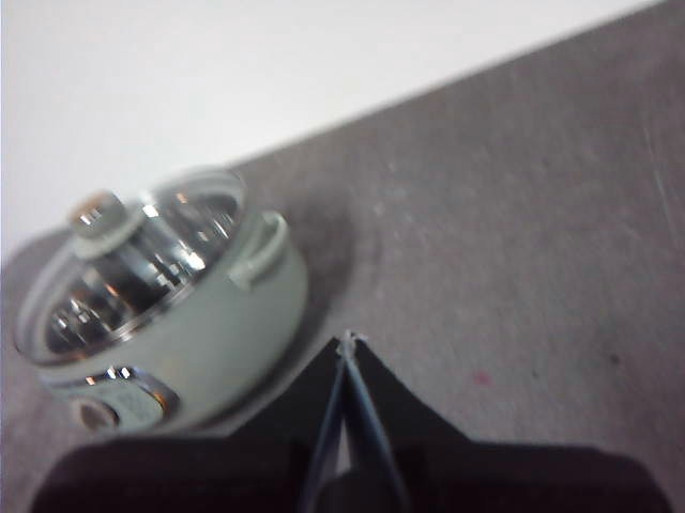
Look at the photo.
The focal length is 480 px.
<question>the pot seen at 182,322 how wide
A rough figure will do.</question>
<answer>22 cm</answer>
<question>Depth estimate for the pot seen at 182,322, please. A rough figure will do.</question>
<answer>37 cm</answer>
